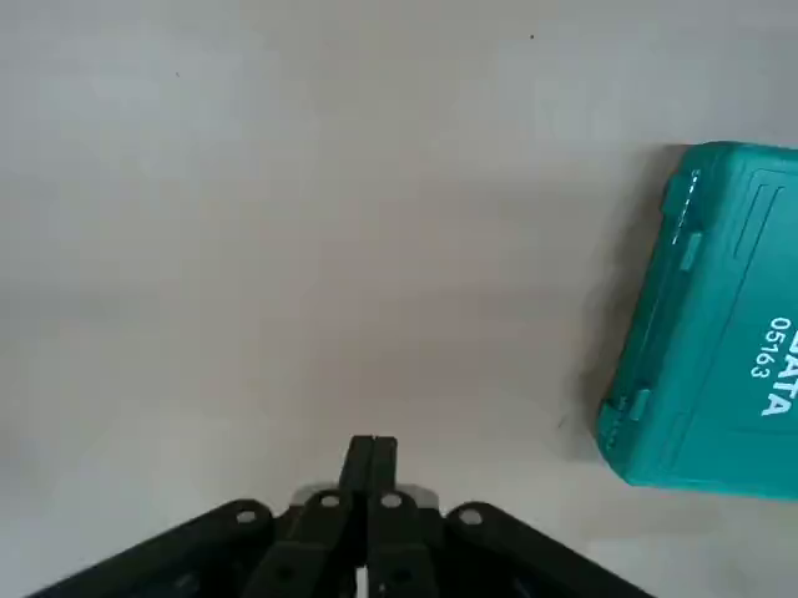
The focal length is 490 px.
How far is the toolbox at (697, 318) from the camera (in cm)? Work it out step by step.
Real span ≈ 34.6 cm
Endpoints: (697, 146), (697, 488)
Span in the image = 488 − 146 = 342 px
Depth = focal length × real span ÷ span in the image = 490 × 34.6 ÷ 342 = 49.6 cm
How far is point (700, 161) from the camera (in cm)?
43.4
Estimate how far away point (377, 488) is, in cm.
11.8
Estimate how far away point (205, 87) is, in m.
0.401
